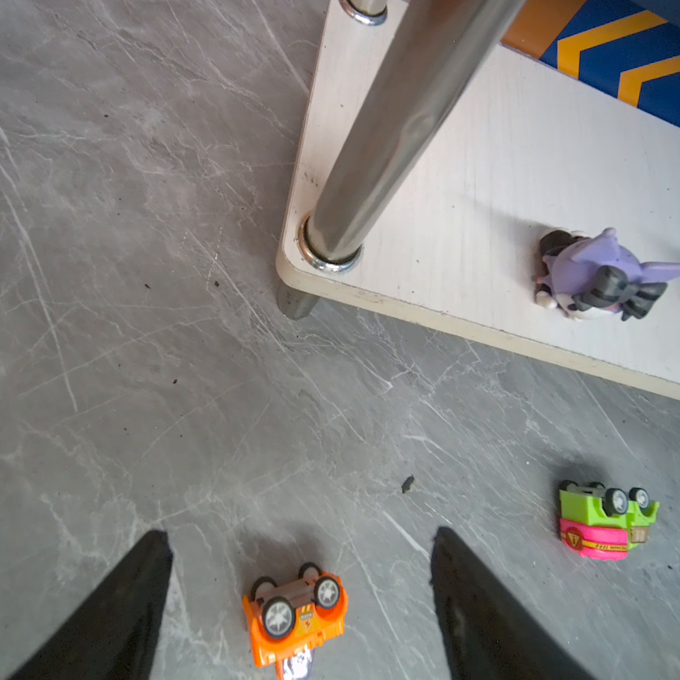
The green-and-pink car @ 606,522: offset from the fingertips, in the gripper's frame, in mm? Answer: It's 175 mm right, 99 mm down and 84 mm forward.
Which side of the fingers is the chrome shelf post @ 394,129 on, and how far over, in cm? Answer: Roughly 2.8 cm right.
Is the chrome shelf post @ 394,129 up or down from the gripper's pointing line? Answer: For pointing at the chrome shelf post @ 394,129, the required vertical shift in the end effector's frame is up.
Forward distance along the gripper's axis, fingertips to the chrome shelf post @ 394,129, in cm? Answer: 6.0 cm more.
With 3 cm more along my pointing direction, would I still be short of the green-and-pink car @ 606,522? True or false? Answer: True
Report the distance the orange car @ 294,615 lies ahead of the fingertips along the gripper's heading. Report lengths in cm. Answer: The orange car @ 294,615 is 2.9 cm ahead.
